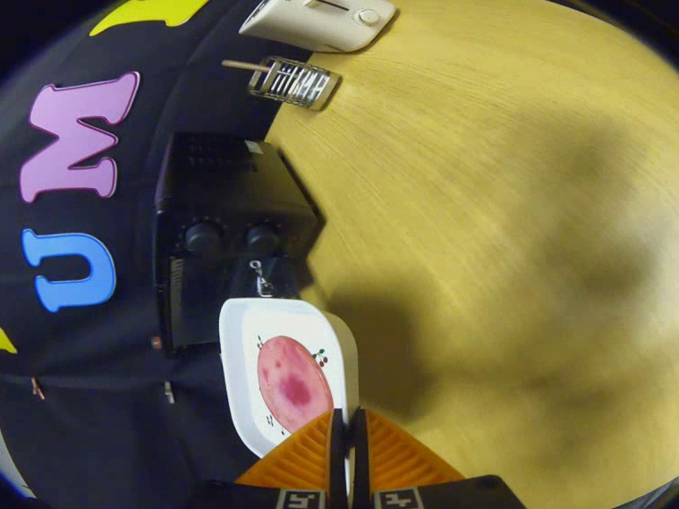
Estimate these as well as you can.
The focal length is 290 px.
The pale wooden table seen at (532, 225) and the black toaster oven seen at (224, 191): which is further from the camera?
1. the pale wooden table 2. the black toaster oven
2.
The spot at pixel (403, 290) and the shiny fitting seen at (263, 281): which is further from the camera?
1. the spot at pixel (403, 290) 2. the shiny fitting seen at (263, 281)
2.
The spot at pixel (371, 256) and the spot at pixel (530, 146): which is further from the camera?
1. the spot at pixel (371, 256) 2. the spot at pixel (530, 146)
1.
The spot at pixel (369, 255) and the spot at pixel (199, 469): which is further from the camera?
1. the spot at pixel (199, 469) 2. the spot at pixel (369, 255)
1.
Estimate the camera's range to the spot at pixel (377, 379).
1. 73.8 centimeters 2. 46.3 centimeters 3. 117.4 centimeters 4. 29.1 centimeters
4.
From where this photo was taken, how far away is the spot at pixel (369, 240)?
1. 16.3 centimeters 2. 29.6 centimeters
2.
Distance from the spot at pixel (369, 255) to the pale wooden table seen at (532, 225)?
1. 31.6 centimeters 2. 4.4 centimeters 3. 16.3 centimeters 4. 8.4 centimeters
3.
